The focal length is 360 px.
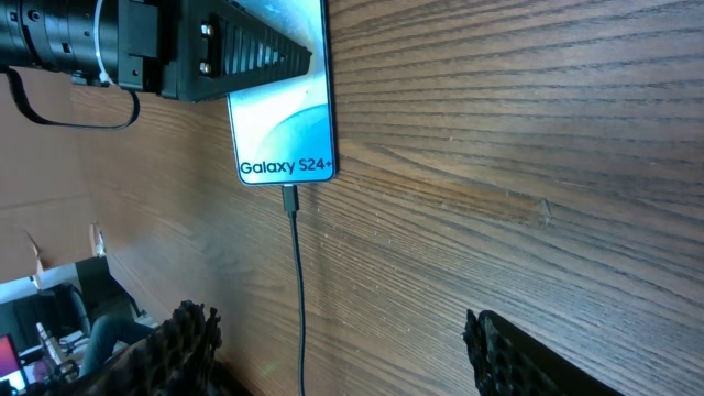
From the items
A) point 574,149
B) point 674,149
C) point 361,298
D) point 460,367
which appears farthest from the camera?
point 361,298

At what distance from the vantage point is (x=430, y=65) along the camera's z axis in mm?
207

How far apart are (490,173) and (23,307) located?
10.397 feet

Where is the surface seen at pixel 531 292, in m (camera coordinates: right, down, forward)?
(0.103, 0.054, 0.200)

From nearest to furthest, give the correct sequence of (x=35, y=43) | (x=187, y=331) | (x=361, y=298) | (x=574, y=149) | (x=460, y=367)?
(x=187, y=331) < (x=574, y=149) < (x=35, y=43) < (x=460, y=367) < (x=361, y=298)

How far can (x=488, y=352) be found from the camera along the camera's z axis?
8.6 cm

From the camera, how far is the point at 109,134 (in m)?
0.599

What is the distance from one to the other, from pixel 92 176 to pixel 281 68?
0.694 m

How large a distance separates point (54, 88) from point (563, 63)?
0.856 metres

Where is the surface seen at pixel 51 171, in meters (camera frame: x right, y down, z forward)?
(-0.596, -0.050, 0.708)

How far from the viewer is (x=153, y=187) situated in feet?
1.722

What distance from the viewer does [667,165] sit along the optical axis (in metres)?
0.150

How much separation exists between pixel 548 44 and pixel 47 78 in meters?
0.845

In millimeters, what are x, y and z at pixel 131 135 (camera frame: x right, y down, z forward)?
(-328, -91, 534)

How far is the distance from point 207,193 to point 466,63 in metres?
0.331

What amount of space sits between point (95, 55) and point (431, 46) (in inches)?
7.49

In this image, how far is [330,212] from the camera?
29.1 cm

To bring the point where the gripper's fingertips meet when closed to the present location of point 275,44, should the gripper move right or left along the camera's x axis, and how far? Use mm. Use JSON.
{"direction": "left", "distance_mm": 46}

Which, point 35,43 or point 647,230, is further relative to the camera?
point 35,43

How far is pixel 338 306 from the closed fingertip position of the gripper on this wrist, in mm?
228

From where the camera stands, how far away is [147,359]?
0.065 metres

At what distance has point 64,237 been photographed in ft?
2.423

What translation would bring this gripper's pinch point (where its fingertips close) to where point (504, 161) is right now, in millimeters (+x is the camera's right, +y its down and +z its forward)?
(84, -54, 98)

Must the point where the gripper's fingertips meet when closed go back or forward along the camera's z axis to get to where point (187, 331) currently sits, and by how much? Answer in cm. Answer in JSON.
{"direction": "back", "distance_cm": 1.7}

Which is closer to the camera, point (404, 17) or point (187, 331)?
point (187, 331)

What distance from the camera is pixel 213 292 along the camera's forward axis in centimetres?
47.6

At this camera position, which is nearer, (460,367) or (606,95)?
(606,95)
